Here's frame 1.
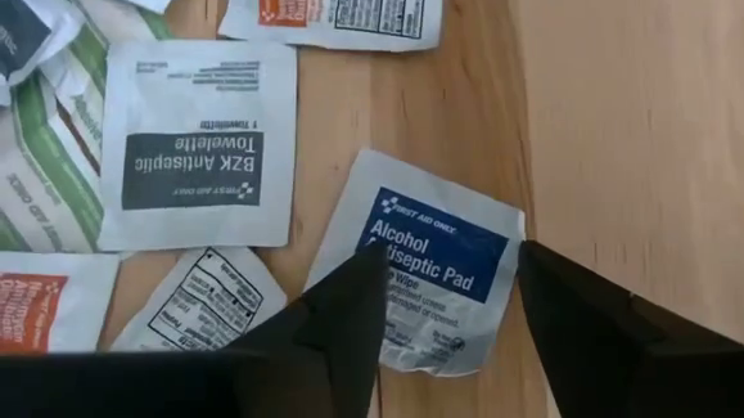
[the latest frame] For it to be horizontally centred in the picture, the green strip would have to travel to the right.
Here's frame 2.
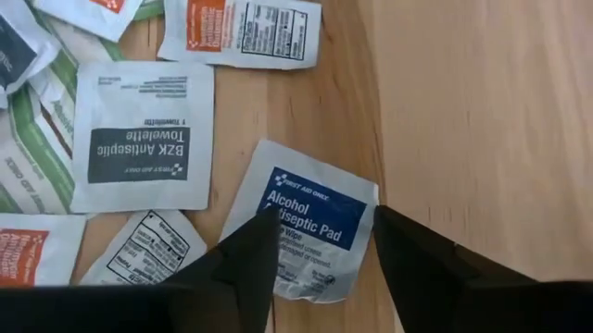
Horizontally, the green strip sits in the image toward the left.
